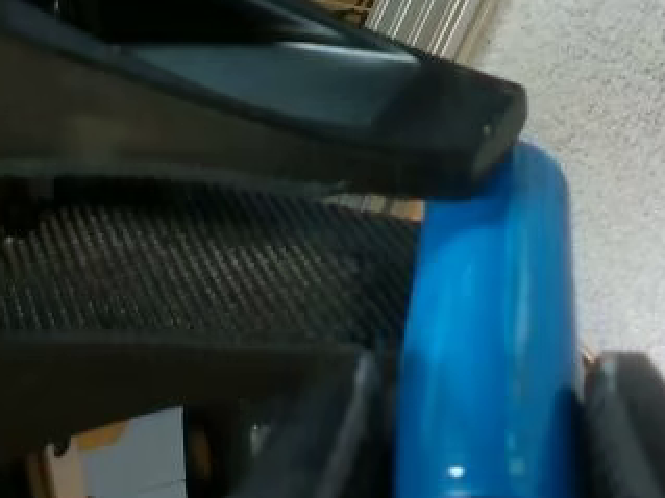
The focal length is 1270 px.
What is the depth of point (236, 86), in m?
0.158
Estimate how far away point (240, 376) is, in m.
0.163
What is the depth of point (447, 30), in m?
0.638
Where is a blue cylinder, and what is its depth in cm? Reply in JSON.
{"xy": [490, 363], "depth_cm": 11.3}
